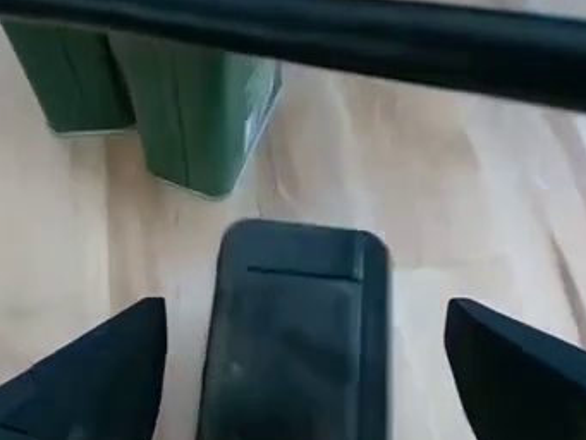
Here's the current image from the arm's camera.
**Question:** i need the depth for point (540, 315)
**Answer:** That's 190 mm.

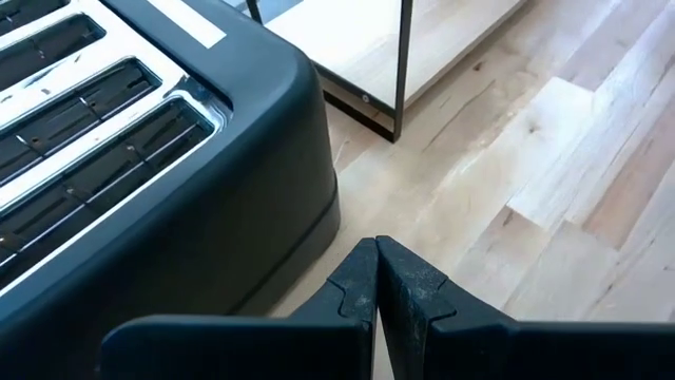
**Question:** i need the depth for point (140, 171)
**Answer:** That's 177 mm.

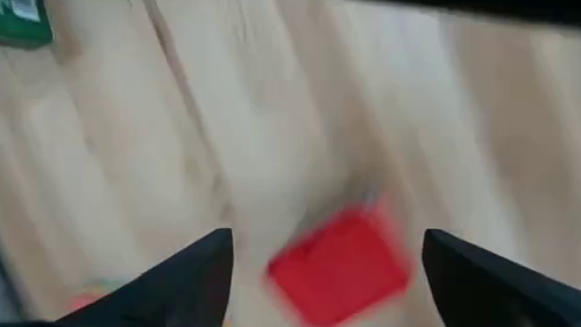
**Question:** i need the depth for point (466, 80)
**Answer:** That's 230 mm.

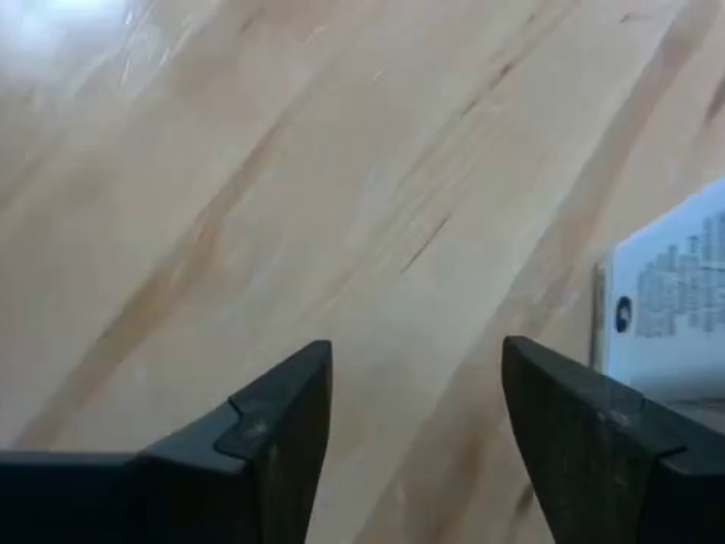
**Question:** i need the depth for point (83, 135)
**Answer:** That's 156 mm.

